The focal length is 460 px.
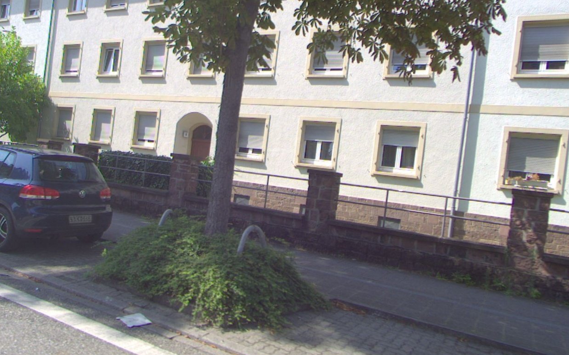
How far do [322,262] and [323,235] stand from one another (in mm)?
1038

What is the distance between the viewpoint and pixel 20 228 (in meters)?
6.00

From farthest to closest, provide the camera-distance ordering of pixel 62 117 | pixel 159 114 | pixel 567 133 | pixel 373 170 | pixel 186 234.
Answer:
pixel 62 117
pixel 159 114
pixel 373 170
pixel 567 133
pixel 186 234

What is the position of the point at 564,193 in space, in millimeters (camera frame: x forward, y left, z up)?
(12619, -7380, -412)

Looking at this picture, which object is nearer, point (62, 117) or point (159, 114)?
point (159, 114)

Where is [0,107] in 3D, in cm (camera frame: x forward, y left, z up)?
(1943, 1269, 304)

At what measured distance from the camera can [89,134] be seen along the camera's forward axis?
20.8 meters

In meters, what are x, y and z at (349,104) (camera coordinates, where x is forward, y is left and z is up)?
(15.30, -2.13, 2.33)

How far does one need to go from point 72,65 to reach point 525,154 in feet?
65.1

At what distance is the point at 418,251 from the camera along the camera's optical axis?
8280 millimetres

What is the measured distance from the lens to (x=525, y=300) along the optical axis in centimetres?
726

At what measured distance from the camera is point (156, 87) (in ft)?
62.8

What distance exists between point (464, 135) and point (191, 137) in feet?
34.6

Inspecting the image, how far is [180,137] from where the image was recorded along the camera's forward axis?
18.6m

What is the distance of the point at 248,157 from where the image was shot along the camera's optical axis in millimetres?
17039

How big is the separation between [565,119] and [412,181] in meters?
4.21

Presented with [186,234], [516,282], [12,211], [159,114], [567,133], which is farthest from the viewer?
[159,114]

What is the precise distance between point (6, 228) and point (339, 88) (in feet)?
37.9

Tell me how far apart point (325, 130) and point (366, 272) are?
28.5 ft

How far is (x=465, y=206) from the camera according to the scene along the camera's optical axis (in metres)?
13.7

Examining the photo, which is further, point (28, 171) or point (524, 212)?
point (524, 212)

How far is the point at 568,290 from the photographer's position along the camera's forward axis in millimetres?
7253

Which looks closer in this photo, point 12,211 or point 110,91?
point 12,211
